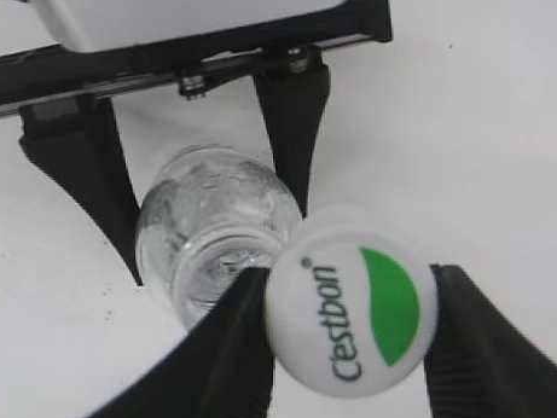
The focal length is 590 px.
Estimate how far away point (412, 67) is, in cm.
33.7
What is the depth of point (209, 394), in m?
0.076
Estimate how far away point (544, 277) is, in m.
0.373
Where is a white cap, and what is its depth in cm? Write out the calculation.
Location: (350, 318)
Edges: (344, 398), (357, 225)
Span in pixels = sqrt((357 - 344)^2 + (398 - 225)^2) = 173 px
Actual span ≈ 3.0 cm
Distance from the camera = focal length * actual span / span in pixels = 590 * 3.0 / 173 = 10.2 cm
